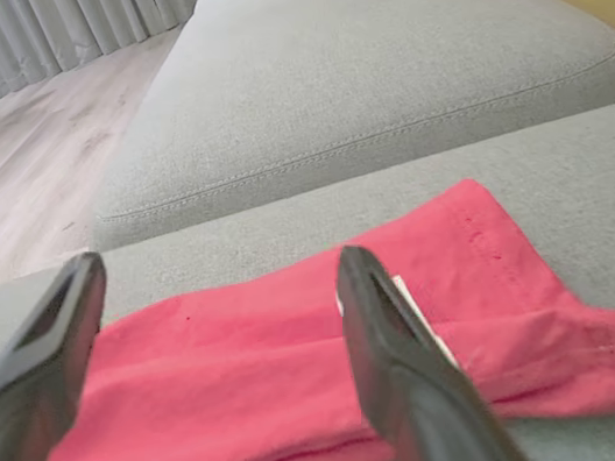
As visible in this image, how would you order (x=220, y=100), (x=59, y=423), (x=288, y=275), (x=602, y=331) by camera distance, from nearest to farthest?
(x=59, y=423) → (x=602, y=331) → (x=288, y=275) → (x=220, y=100)

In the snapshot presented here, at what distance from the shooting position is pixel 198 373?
8.18 inches

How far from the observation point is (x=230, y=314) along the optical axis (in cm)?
23.7

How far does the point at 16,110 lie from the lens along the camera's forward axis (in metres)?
2.943

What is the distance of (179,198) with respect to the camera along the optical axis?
537 mm

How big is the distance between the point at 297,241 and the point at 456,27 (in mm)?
386

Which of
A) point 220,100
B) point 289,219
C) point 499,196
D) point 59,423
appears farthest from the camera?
point 220,100

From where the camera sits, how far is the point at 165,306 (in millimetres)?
248

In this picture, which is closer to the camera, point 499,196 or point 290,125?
point 499,196

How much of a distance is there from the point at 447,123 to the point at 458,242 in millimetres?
301

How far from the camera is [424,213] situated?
247 mm

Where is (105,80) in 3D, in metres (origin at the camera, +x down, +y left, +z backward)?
(-0.768, 1.028, -2.811)

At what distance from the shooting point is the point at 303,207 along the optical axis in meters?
0.363

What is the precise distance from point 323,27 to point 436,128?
28.8cm

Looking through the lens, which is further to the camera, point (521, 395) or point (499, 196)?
point (499, 196)

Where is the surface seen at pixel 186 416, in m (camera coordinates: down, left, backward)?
(0.067, 0.043, -0.203)

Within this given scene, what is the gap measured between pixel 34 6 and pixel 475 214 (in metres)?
3.801

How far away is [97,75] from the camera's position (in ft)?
9.783

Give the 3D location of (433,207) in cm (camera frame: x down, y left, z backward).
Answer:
(-0.9, -5.1, -24.7)

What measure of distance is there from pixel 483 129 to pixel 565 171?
213 mm

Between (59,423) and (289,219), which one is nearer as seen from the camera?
(59,423)

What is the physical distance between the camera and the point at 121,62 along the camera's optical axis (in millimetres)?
3099

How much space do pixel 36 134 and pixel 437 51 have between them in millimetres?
2209
